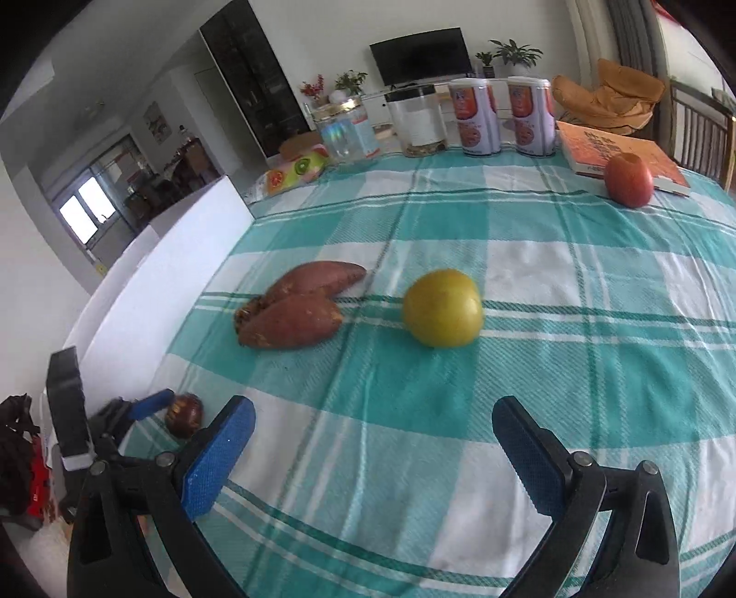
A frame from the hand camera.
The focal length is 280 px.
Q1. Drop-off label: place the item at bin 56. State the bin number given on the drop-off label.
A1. The label gives bin 56.

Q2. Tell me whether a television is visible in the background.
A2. Yes, it is.

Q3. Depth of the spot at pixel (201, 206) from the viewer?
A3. 336 mm.

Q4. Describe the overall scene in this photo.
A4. A robot gripper with blue-padded fingers reaches over a table covered by a checked cloth, with some produce lying on it. Jars, cans and a box or book stand toward the far end. Behind the table is a living space with a television, potted plants and a tan leather chair.

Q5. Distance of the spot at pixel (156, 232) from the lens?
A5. 494 mm.

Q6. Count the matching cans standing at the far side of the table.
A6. There are two matching cans.

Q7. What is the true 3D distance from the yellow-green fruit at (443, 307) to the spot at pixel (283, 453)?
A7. 139 mm.

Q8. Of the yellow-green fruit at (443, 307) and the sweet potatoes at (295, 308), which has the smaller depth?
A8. The yellow-green fruit.

